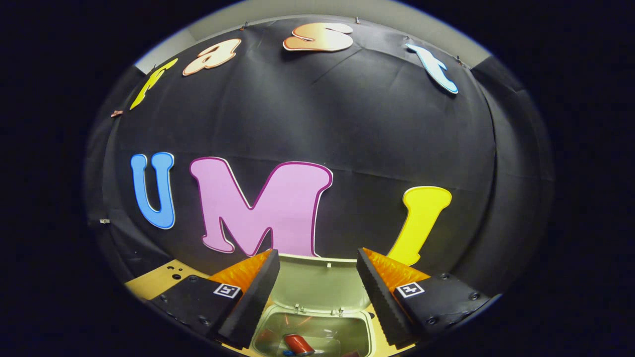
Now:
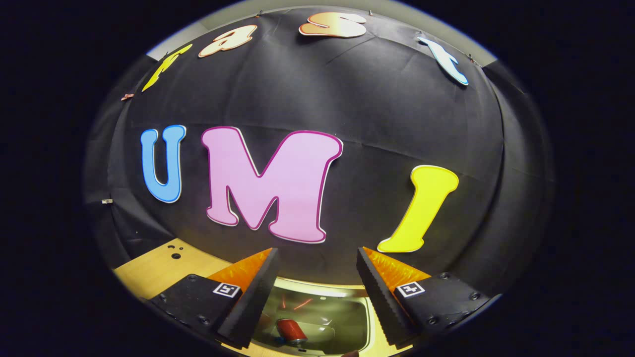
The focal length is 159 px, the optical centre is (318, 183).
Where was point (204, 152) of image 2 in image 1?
[193, 183]
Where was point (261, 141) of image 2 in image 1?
[249, 172]
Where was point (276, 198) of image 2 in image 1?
[269, 229]
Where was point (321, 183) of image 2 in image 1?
[313, 213]
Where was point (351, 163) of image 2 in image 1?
[342, 192]
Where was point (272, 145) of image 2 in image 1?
[261, 176]
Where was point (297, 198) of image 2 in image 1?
[291, 228]
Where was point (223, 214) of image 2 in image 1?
[219, 243]
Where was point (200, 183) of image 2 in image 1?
[193, 212]
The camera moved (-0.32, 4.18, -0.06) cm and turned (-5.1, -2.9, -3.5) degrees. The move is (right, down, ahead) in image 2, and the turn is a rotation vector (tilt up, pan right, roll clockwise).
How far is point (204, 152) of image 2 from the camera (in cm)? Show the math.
Same point in image 1: (193, 183)
Lens distortion: too large to triangulate
Depth by eye ≈ 33.0 cm
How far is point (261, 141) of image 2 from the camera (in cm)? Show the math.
Same point in image 1: (249, 172)
Lens distortion: too large to triangulate
Depth by eye ≈ 32.0 cm
